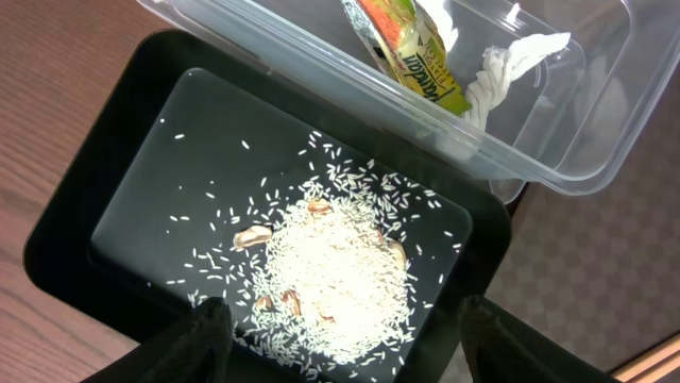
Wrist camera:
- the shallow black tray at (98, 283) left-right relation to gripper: Left.
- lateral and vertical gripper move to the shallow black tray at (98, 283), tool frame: Left: 17.6 cm, then down: 9.5 cm.
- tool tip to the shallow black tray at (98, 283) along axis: 12.1 cm.
